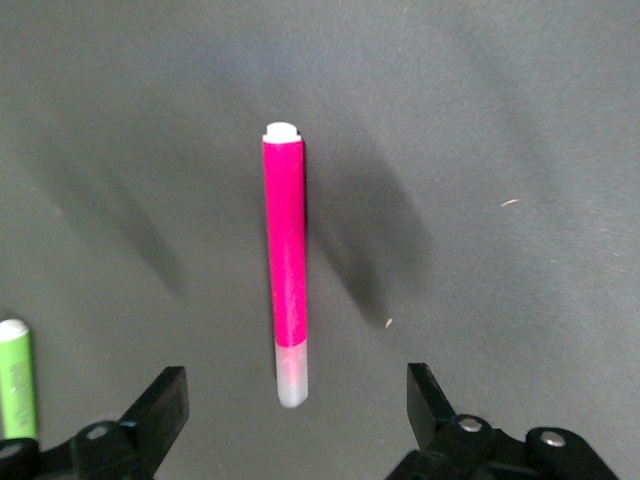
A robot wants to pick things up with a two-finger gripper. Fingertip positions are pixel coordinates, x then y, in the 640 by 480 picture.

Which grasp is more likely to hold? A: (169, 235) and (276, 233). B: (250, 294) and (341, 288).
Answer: B

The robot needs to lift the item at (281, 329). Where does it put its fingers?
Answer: [[253, 281], [332, 288]]

